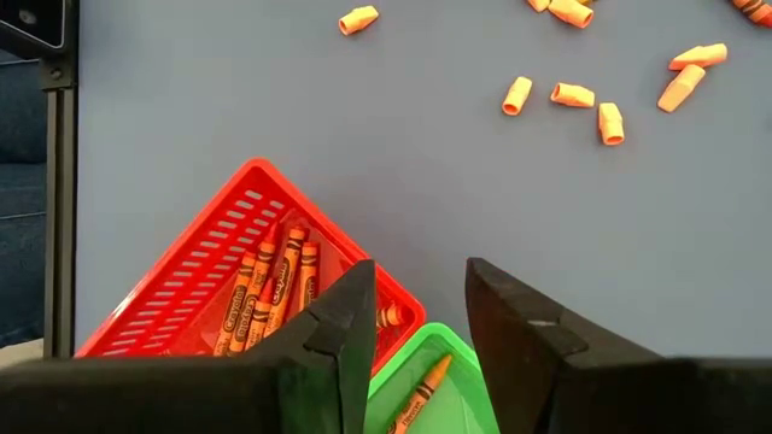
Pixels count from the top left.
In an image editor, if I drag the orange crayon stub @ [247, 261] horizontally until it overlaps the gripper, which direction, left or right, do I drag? Right.
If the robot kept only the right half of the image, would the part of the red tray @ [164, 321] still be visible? No.
